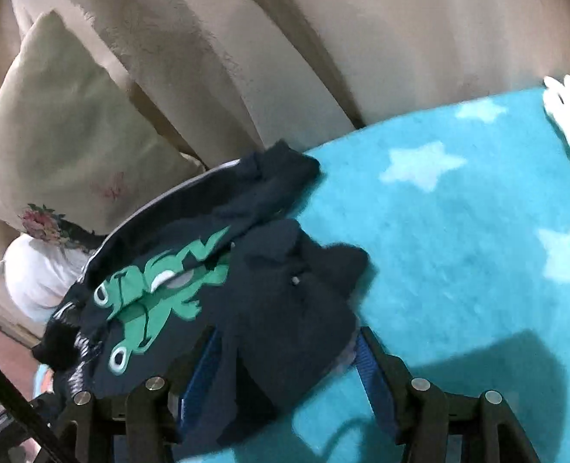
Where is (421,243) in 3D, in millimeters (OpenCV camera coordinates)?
(72, 5, 127)

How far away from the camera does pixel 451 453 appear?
0.189 ft

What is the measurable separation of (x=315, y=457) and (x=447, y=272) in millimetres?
107

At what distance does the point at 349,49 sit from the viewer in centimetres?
17.3

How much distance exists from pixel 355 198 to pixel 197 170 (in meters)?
0.166

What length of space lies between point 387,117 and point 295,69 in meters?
0.096

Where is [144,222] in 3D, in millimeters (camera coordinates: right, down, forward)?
(-133, -12, 227)

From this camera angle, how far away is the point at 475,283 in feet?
0.324

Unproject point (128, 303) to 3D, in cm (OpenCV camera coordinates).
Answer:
(-12.2, 5.3, 17.4)

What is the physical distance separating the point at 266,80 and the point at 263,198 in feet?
0.333

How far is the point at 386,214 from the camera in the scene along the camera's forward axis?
0.150m

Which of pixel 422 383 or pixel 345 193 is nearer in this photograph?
pixel 422 383

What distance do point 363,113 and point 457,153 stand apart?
0.326 ft

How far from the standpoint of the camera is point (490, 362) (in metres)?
0.074

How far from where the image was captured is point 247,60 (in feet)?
0.591

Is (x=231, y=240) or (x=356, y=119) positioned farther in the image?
(x=356, y=119)

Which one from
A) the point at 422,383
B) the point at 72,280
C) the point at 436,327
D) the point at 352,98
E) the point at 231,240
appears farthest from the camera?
the point at 72,280

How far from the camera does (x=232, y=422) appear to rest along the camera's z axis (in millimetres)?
102

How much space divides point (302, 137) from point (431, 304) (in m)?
0.188

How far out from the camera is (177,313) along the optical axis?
6.19 inches

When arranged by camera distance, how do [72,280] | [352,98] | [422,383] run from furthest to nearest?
[72,280] > [352,98] > [422,383]

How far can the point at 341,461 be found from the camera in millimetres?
78

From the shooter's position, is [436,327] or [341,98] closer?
[436,327]
